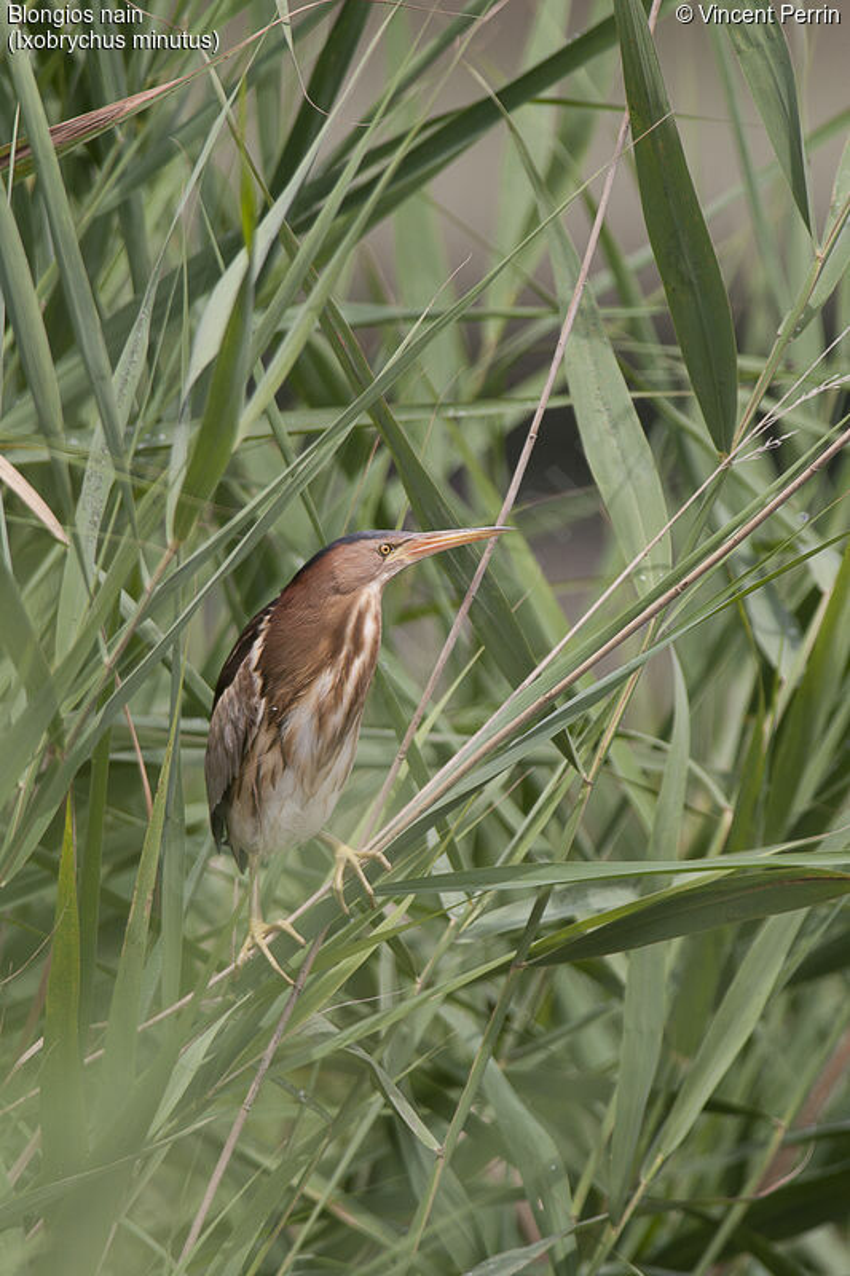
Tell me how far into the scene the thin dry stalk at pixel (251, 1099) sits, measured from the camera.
It's 0.824 m away.
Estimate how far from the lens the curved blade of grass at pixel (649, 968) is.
Its depth is about 0.931 m.
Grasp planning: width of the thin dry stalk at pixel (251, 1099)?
roughly 0.004 m
